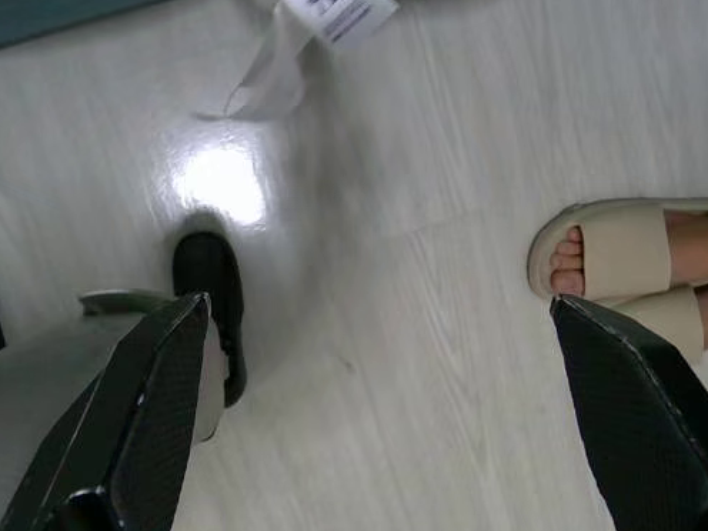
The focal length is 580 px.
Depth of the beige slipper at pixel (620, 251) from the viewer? Around 60.3 centimeters
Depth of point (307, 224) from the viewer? Around 62.0 centimeters
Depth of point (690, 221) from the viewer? Around 62.8 centimeters
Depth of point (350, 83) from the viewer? Around 60.0 centimeters
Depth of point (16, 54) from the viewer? Around 54.6 centimeters
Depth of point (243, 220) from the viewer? Around 61.1 centimeters
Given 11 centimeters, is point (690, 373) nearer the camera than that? Yes
